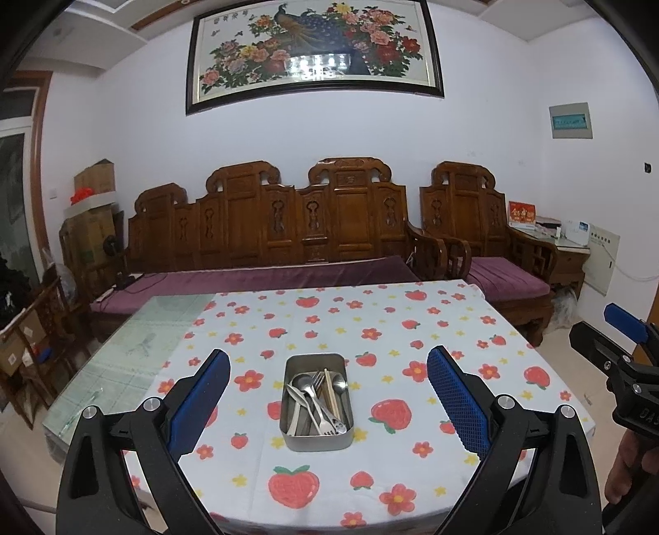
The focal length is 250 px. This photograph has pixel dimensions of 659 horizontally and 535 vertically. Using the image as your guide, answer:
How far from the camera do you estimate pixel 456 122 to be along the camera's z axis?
134.6cm

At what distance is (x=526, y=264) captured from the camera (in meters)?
1.280

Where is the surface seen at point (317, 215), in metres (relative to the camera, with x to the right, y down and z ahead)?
(-0.073, -0.401, 1.539)

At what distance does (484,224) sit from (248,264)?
163.4cm

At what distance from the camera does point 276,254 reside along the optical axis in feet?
5.149

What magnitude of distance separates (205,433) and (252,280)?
1.029 m

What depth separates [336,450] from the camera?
35.9cm

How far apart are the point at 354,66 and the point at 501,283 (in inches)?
62.87

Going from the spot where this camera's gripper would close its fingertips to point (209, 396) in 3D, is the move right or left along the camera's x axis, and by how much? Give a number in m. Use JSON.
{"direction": "left", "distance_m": 0.049}

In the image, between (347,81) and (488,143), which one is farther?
(488,143)

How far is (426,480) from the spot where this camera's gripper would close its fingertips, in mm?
354

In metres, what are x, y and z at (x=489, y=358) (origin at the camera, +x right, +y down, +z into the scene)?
(0.403, 0.198, 0.524)

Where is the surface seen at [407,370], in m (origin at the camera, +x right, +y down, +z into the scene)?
(0.179, 0.206, 0.534)

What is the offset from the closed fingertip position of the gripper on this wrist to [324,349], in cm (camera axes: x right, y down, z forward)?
(-1.2, 14.1, 49.4)

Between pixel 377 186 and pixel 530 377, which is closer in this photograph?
pixel 530 377

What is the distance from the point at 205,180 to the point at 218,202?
0.684 feet

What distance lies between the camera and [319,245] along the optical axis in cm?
155.9

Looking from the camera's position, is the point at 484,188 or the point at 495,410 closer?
the point at 495,410

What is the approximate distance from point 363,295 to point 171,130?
1.792m

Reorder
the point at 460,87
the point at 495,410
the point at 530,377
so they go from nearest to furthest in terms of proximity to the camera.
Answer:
the point at 495,410 → the point at 530,377 → the point at 460,87

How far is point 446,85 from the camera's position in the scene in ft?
4.079

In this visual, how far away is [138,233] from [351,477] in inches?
81.83

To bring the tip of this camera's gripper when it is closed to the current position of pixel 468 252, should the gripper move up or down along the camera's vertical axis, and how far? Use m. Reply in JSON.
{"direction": "up", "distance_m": 0.159}

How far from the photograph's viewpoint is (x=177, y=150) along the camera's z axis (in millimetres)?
1419

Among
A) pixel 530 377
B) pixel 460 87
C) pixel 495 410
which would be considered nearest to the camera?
pixel 495 410

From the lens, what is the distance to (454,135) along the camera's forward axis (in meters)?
1.382

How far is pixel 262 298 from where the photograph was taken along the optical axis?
0.907 meters
